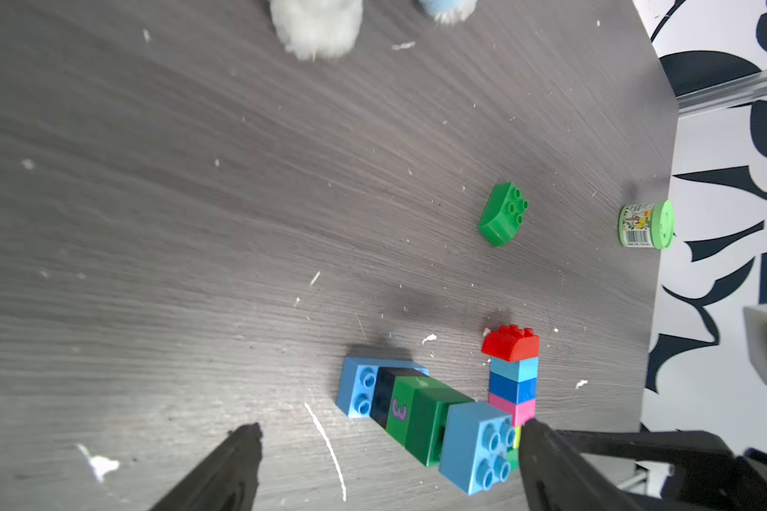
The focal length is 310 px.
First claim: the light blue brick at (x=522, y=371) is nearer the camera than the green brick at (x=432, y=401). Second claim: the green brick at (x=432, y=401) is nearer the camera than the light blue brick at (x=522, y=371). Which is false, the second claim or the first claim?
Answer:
The first claim
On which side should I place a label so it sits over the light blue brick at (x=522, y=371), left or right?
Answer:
Right
